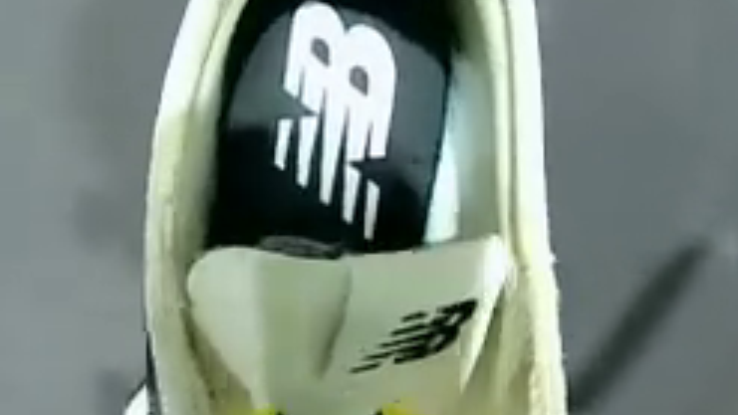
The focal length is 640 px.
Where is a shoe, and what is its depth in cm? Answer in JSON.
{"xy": [348, 204], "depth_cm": 16.4}
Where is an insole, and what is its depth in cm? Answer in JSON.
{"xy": [348, 31], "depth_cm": 16.2}
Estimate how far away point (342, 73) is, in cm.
16.3
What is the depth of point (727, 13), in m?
0.21
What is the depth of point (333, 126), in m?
0.16
